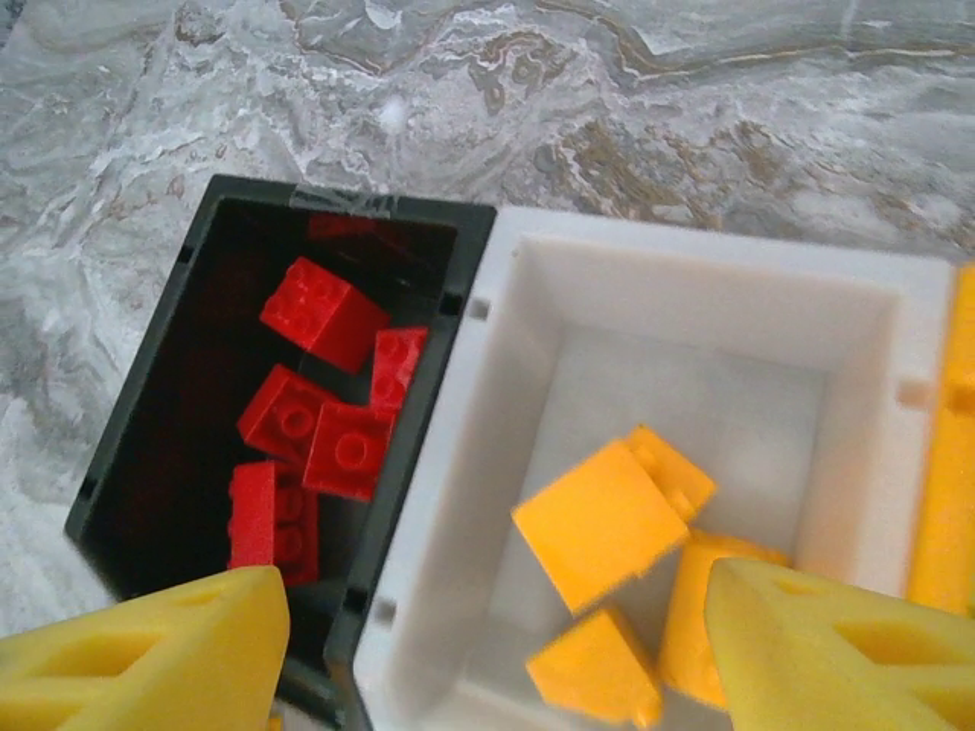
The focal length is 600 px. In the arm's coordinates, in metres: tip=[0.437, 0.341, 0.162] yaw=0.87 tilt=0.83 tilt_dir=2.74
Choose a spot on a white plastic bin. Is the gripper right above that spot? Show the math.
White plastic bin: at (701, 252)
Where the gripper would land: (582, 584)
Error right in the image ≈ 0.041 m
Error up in the image ≈ 0.084 m
Image right, in the arm's axes = (cos(yaw), sin(yaw)) = (cos(0.87), sin(0.87)) = (0.645, 0.764)
Image up, in the arm's axes = (-sin(yaw), cos(yaw)) = (-0.764, 0.645)
Move = error right × image right + error up × image up = 0.041 × (0.645, 0.764) + 0.084 × (-0.764, 0.645) = (-0.038, 0.086) m
New position = tip + move = (0.437, 0.341) + (-0.038, 0.086) = (0.399, 0.427) m
Distance to move = √((-0.038)² + 0.086²) = 0.094 m
Lined up (within 0.02 m)? 0.094 ≥ 0.02, so no
